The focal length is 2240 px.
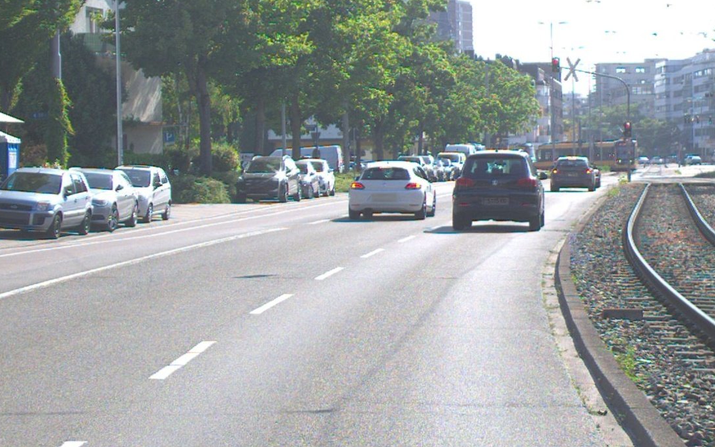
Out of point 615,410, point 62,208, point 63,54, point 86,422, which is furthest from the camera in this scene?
point 63,54

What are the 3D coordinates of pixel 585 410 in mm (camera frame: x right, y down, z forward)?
(1343, 1088, 13159)

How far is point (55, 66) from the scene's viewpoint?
77.0 metres

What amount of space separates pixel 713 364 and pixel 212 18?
64.1 metres

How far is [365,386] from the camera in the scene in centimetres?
1434

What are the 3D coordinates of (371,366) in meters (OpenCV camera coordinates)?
(0.10, 1.00, 15.68)

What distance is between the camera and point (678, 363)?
1597 cm

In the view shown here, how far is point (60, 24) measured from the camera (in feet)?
218

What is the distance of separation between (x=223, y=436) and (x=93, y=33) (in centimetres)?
6802

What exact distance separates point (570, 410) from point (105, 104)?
65.0 meters

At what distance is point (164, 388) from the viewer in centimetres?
1422

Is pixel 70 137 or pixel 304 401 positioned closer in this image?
pixel 304 401

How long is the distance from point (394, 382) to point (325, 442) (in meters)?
2.97

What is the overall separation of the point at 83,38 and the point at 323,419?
216 ft

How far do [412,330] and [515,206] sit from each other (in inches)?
1026

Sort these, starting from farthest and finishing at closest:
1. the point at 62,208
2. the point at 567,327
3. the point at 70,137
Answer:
the point at 70,137
the point at 62,208
the point at 567,327

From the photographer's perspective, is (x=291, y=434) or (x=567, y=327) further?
(x=567, y=327)

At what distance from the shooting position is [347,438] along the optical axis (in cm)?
1170

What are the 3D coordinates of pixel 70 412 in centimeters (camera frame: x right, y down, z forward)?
(-164, 108, 1291)

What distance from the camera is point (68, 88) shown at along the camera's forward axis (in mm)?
77184

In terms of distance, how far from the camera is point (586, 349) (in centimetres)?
1744

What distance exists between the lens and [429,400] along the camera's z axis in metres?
13.5
